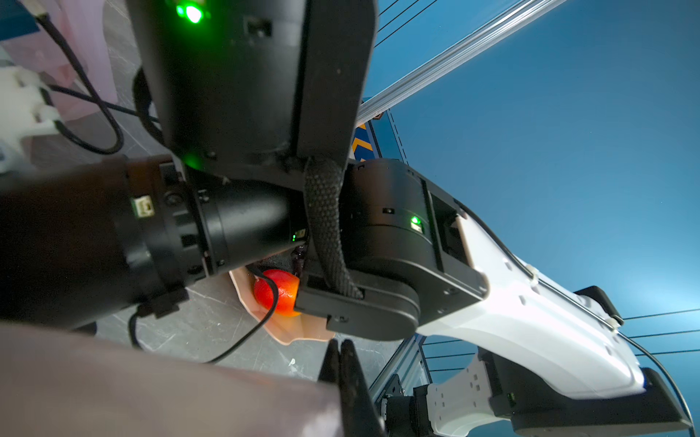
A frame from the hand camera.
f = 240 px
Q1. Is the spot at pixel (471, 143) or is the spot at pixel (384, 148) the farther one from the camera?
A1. The spot at pixel (384, 148)

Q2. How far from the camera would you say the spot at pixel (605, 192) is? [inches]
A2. 23.2 inches

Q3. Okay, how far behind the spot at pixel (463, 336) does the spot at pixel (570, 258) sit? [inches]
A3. 18.9 inches

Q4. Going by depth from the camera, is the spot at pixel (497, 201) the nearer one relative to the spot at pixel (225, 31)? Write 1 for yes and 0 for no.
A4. 0

